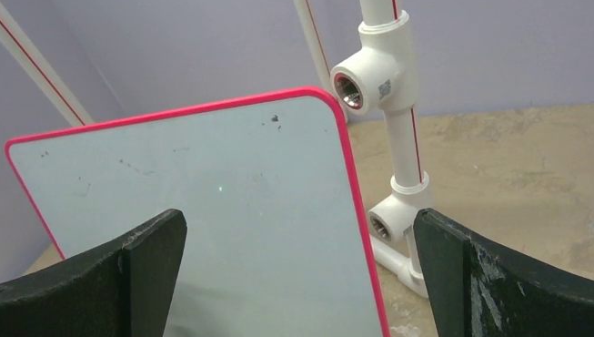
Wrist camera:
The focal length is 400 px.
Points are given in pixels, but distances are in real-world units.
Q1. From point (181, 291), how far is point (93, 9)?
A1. 70.3cm

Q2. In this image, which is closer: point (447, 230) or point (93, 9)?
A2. Point (447, 230)

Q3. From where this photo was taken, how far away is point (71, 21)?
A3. 89.6cm

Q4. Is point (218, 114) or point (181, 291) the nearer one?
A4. Point (218, 114)

